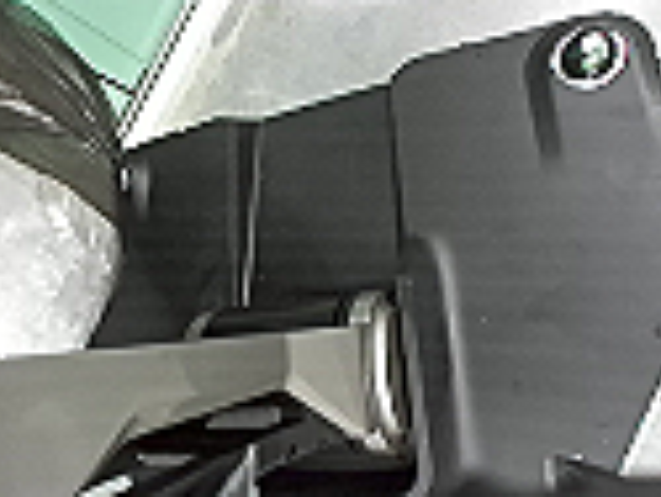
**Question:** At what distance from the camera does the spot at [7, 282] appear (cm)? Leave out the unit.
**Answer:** 27.1

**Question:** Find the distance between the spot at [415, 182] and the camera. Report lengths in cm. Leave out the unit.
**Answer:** 45.6

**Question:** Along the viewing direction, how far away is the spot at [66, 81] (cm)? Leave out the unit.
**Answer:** 33.4

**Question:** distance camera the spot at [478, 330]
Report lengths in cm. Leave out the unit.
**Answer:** 41.0

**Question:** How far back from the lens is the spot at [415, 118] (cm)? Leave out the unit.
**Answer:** 46.1

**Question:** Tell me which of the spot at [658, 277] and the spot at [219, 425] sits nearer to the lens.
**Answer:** spot at [219, 425]

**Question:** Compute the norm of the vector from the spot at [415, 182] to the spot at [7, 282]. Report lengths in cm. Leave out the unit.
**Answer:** 33.1

